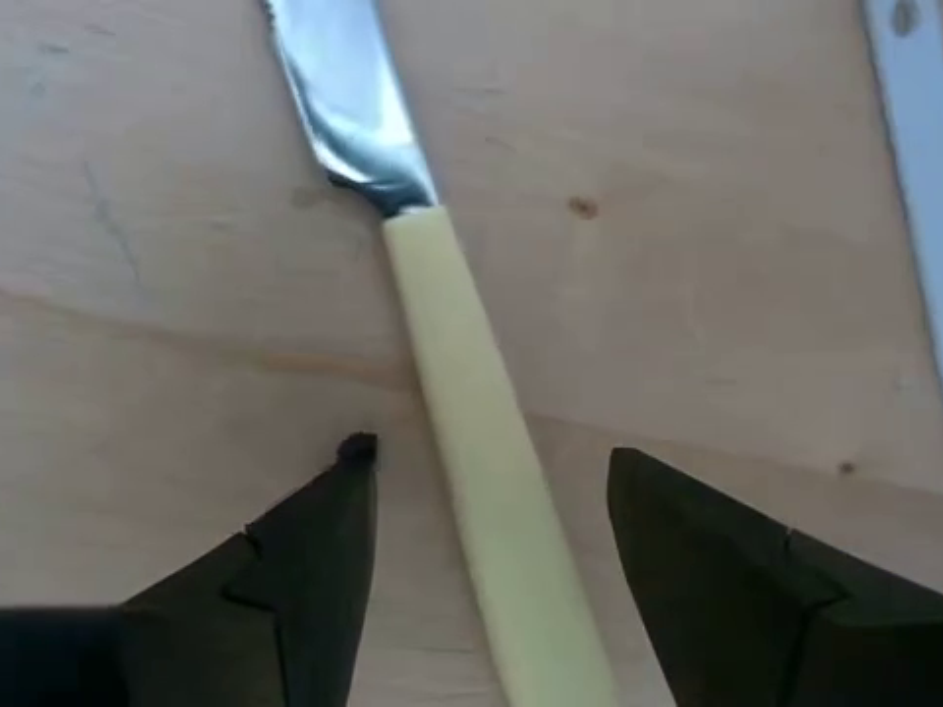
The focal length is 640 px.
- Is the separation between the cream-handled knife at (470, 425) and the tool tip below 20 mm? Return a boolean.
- true
